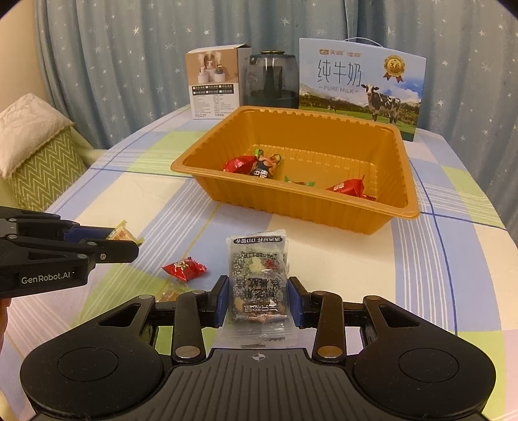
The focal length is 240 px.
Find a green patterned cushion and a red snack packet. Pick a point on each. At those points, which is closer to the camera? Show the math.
Green patterned cushion: pixel (54, 168), depth ≈ 75.3 cm
Red snack packet: pixel (186, 269), depth ≈ 21.3 cm
Comparison: 21.3 < 75.3
Closer to the camera: red snack packet
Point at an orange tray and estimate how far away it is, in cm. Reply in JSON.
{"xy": [326, 149], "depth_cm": 37.4}
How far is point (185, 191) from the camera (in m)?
0.337
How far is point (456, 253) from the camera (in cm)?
22.2
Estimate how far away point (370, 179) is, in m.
0.327
